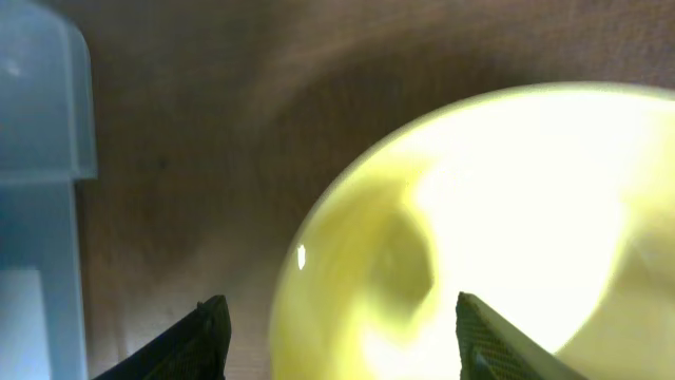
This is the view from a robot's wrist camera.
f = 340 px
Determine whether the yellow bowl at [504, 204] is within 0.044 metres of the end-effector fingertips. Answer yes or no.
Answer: no
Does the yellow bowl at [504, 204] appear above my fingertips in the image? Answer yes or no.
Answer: yes
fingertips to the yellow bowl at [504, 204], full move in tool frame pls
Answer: 0.054 metres right, then 0.021 metres up, then 0.026 metres forward
